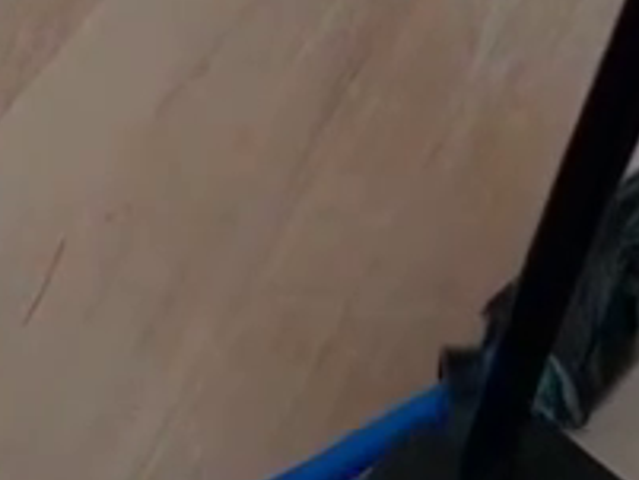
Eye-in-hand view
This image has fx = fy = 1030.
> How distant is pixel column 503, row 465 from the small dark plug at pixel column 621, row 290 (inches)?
1.9 in
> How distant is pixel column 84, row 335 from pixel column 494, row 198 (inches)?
2.4 in
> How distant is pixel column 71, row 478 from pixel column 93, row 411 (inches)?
0.3 in
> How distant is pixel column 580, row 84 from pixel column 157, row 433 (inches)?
3.5 in
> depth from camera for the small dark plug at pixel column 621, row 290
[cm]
13.3 cm
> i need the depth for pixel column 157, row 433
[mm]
124 mm
